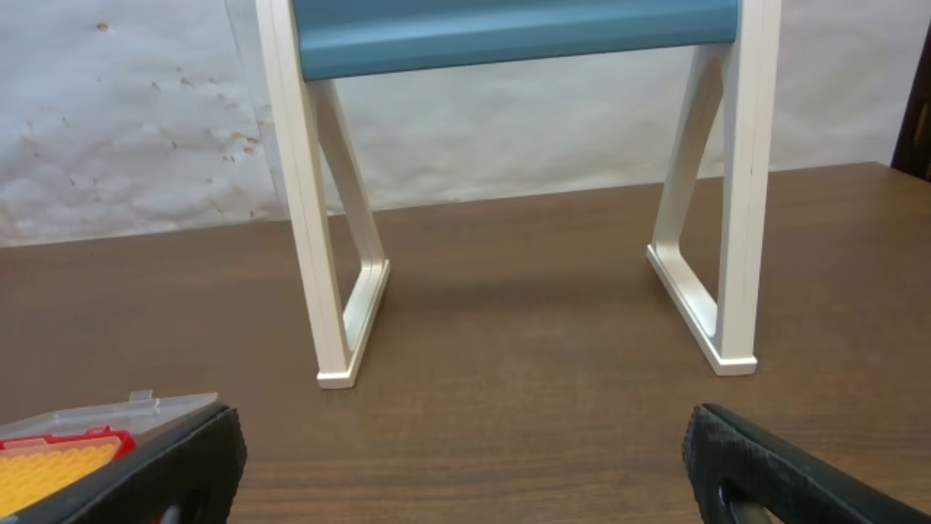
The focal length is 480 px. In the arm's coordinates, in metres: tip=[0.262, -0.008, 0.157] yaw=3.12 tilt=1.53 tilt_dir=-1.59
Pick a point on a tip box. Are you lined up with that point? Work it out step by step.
Tip box: at (73, 444)
Where the gripper would land if it went straight down: below the image
Error right in the image: about -0.223 m
Error up in the image: about 0.095 m
Image right, in the arm's axes = (cos(yaw), sin(yaw)) = (cos(3.12), sin(3.12)) = (-1.000, 0.022)
Image up, in the arm's axes = (-sin(yaw), cos(yaw)) = (-0.022, -1.000)
Move = error right * image right + error up * image up = -0.223 * (-1.000, 0.022) + 0.095 * (-0.022, -1.000) = (0.221, -0.100) m
Target = tip + move = (0.262, -0.008) + (0.221, -0.100) = (0.483, -0.108) m
Length of the move = sqrt(0.221^2 + (-0.100)^2) = 0.243 m
Lined up (within 0.02 m)? 0.243 >= 0.02, so no
